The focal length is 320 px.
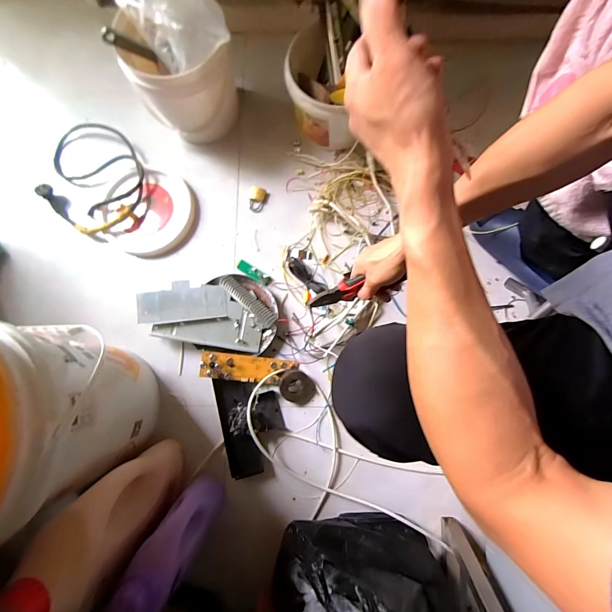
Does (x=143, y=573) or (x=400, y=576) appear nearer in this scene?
(x=143, y=573)

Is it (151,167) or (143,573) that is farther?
(151,167)

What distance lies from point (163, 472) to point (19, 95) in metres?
1.338

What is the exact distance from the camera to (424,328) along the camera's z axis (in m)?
0.231

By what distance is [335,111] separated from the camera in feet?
2.168

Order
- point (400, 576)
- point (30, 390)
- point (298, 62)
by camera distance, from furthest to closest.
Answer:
point (298, 62), point (400, 576), point (30, 390)

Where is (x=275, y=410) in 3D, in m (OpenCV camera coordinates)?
(-0.067, 0.226, 0.695)

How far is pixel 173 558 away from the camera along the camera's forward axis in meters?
0.493

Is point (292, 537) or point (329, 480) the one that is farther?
point (329, 480)

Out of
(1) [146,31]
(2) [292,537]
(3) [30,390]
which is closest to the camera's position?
(3) [30,390]

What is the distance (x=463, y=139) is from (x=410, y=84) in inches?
27.94

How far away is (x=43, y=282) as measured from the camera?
0.764 metres

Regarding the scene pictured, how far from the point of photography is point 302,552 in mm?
537

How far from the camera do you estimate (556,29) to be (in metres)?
0.427

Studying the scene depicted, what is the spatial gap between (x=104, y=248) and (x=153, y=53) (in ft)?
1.399

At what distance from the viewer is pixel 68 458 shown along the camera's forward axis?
0.446m

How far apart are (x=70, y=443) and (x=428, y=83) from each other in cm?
57.8

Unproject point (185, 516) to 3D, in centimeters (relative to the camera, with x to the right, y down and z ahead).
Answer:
(-19.9, 34.8, 53.0)

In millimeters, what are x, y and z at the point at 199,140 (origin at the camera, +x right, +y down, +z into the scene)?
(-262, -407, 788)

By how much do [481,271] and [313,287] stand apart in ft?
1.278

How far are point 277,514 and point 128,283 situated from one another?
61.0 cm

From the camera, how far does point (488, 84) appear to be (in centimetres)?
81.8

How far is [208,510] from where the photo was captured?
58.0cm
